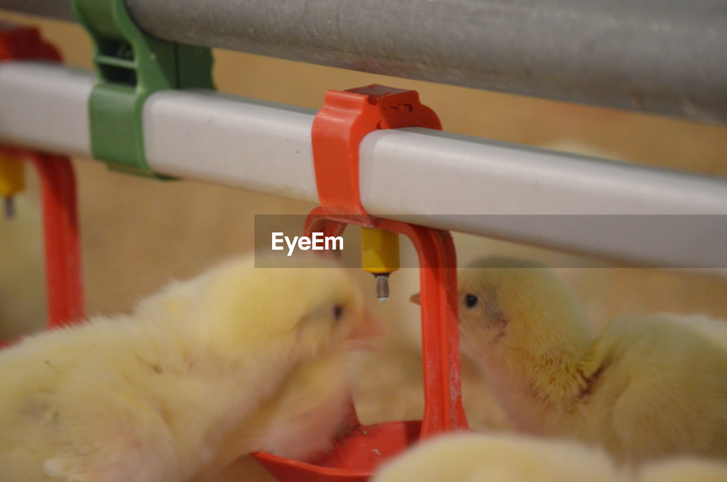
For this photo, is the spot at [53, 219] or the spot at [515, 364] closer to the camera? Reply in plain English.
Looking at the spot at [53, 219] and the spot at [515, 364], the camera sits closer to the spot at [515, 364].

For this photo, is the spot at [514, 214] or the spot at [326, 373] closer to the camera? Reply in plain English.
Looking at the spot at [514, 214] and the spot at [326, 373], the camera sits closer to the spot at [514, 214].

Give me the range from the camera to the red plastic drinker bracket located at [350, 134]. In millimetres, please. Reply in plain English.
In this image, the depth of the red plastic drinker bracket located at [350, 134] is roughly 414 millimetres.

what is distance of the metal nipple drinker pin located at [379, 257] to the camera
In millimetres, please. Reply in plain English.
The estimated depth of the metal nipple drinker pin located at [379, 257] from the camera is 437 millimetres.

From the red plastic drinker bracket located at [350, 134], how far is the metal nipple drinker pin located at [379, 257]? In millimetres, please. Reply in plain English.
The direct distance between the red plastic drinker bracket located at [350, 134] and the metal nipple drinker pin located at [379, 257] works out to 46 millimetres.

